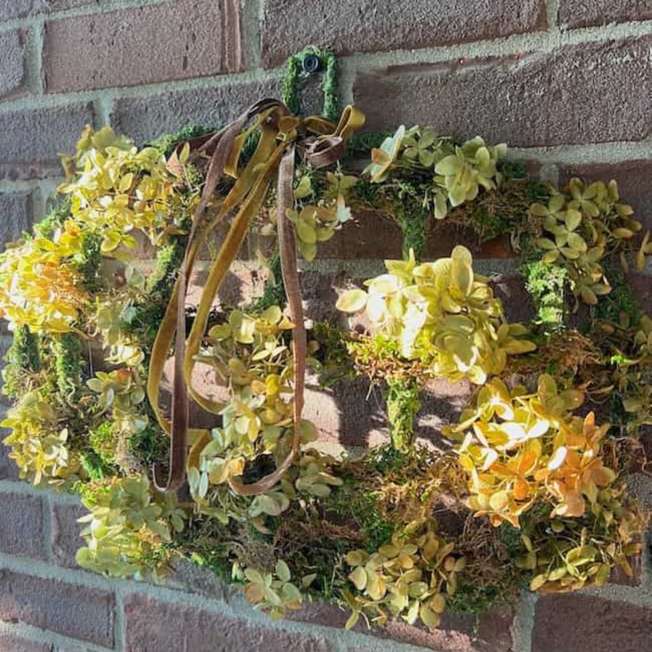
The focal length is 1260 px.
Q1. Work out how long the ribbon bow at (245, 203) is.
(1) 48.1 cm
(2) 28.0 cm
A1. (2) 28.0 cm

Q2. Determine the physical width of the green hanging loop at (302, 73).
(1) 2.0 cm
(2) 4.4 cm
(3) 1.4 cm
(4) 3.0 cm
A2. (2) 4.4 cm

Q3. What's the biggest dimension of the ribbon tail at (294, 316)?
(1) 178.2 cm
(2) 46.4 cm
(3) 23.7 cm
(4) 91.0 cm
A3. (3) 23.7 cm

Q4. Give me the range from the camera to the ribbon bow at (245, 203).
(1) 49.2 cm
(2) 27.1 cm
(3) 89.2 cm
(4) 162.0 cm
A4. (3) 89.2 cm

